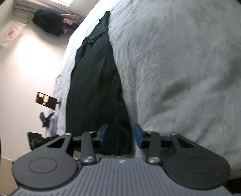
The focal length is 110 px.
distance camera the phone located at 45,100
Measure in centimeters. 60.4cm
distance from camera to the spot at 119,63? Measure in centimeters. 22.3cm
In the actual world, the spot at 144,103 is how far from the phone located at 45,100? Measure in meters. 0.692m
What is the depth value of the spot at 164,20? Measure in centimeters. 15.1cm
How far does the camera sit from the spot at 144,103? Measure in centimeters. 15.1cm
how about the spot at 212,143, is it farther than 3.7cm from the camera yes
